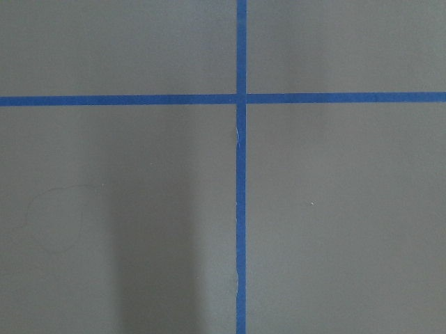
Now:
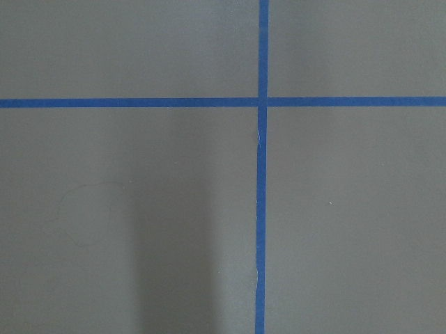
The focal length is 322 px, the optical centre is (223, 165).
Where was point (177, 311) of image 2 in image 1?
[155, 318]
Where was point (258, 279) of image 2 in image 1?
[238, 283]
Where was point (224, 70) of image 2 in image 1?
[201, 65]
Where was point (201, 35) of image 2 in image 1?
[175, 28]
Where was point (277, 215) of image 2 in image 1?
[257, 217]
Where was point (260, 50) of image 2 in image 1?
[238, 44]
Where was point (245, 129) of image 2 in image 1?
[223, 128]
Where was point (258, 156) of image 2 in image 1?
[238, 155]
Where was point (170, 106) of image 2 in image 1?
[143, 104]
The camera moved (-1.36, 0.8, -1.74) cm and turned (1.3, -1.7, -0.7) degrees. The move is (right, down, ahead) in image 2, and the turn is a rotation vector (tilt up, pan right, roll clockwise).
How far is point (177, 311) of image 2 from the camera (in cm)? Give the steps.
Match in image 1: (155, 318)
Lens distortion: small
With the camera's turn undone = (155, 318) rotated by (-1.3, 1.7, 0.7) degrees = (162, 325)
Disparity in x = 162 - 177 = -15 px
Pixels from centre = 162 - 223 = -61 px
Depth = (focal length * move right - pixels from centre * move ahead) / disparity = (322 * (-1.36) - (-61) * (-1.74)) / (-15) = (-437.92 - 106.14) / (-15) = -544.06 / (-15) = 36.3 cm
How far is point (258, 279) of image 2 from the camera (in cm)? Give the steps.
Match in image 1: (238, 283)
Lens distortion: small
With the camera's turn undone = (238, 283) rotated by (-1.3, 1.7, 0.7) degrees = (246, 292)
Disparity in y = 292 - 279 = 13 px
Pixels from centre = 292 - 165 = 127 px
Depth = (focal length * move down - pixels from centre * move ahead) / disparity = (322 * 0.8 - 127 * (-1.74)) / 13 = (257.6 - (-220.98)) / 13 = 478.58 / 13 = 36.8 cm
